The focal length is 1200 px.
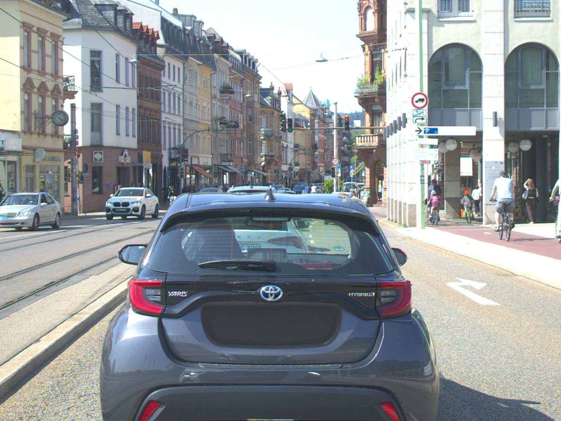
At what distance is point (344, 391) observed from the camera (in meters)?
5.83

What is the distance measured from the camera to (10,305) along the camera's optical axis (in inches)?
588

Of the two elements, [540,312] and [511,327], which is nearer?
[511,327]

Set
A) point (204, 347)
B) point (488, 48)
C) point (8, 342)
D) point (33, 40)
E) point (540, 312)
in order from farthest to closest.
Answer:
point (33, 40), point (488, 48), point (540, 312), point (8, 342), point (204, 347)

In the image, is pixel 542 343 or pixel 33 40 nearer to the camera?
pixel 542 343

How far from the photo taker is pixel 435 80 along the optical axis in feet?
147

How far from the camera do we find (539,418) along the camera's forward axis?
815cm

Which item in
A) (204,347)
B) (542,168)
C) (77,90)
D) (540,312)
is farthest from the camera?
(77,90)

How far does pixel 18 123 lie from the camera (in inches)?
2624

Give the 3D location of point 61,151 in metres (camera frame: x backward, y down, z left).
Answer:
(-71.89, -3.52, 13.10)

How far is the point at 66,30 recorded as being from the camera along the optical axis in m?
72.8

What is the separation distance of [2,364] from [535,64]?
38.0m

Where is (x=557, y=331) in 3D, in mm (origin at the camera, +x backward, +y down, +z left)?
(-13220, 1314, -3046)

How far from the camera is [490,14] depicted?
147ft

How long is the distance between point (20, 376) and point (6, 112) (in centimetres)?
5952

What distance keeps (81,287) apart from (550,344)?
7.69 metres

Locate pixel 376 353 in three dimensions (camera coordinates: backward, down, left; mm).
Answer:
(-5964, 702, -475)

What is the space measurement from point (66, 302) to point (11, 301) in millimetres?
831

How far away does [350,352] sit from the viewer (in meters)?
5.98

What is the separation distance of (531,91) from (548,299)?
29136mm

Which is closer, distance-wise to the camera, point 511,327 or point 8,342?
point 8,342

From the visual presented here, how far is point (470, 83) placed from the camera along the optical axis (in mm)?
45139

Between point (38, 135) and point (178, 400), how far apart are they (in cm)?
6335
